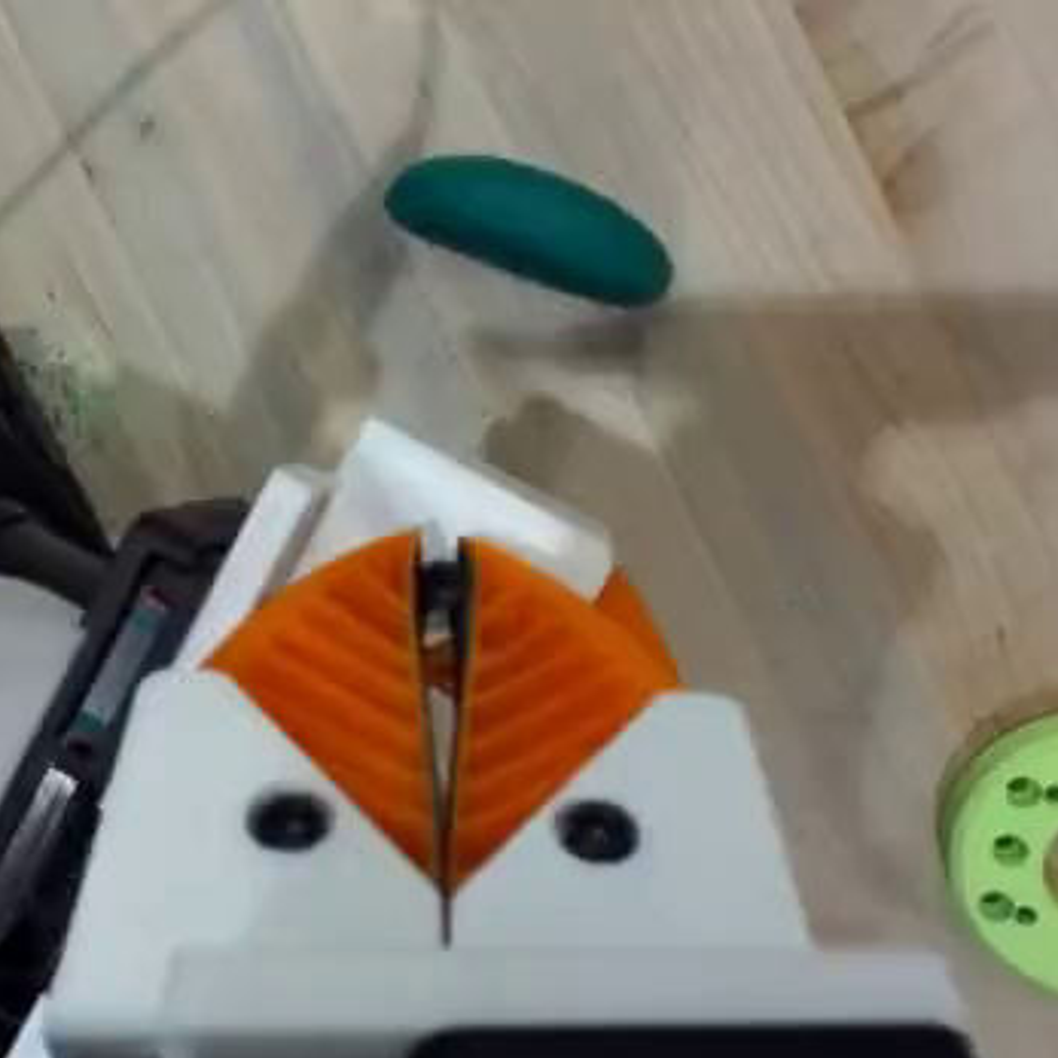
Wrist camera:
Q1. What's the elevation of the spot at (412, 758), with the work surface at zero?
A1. 269 mm

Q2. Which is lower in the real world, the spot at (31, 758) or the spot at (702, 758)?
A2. the spot at (31, 758)

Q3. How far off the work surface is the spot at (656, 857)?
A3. 280 mm

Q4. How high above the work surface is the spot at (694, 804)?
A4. 273 mm

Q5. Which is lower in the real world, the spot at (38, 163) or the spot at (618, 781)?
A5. the spot at (38, 163)

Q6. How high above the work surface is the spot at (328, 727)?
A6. 267 mm

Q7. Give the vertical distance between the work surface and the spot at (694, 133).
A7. 0 mm

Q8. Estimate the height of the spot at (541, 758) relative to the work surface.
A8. 267 mm

